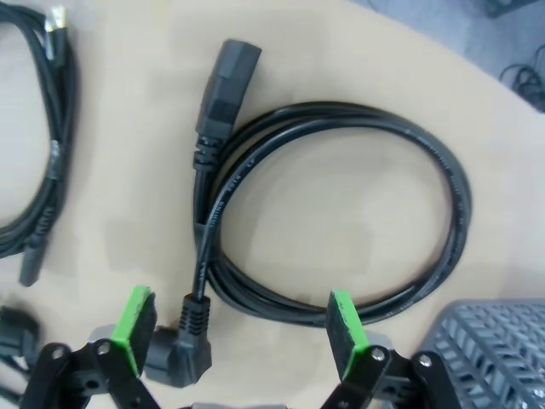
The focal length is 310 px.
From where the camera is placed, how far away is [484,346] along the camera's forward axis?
152 millimetres

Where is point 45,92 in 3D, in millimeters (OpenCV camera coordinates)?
(-119, -62, 122)

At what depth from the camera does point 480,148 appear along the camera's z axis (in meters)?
0.169

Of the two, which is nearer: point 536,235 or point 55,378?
point 55,378

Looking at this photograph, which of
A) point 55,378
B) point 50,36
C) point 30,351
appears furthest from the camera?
point 30,351

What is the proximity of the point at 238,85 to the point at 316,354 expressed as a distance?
175mm

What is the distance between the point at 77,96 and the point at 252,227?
124 mm

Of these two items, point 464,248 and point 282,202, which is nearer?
point 282,202

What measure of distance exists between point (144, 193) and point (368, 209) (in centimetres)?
12.5

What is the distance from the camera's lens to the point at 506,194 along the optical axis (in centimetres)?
18.1

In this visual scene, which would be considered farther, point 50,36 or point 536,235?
point 536,235

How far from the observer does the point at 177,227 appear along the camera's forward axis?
0.161 m

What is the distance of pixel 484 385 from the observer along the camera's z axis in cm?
13.6

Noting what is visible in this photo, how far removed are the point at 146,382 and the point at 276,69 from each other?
0.230 m

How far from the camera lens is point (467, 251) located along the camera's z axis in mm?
190

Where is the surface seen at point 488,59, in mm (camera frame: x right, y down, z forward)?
(821, -579, 880)

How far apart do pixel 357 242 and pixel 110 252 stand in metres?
0.146

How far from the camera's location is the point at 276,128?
0.501ft

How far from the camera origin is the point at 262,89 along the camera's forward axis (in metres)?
0.148

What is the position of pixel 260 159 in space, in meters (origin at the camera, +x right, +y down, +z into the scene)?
(-0.007, -0.024, 0.148)

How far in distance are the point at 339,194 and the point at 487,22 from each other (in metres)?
1.267

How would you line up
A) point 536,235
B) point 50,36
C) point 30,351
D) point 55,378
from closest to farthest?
point 55,378
point 50,36
point 30,351
point 536,235

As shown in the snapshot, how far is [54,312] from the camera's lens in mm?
177
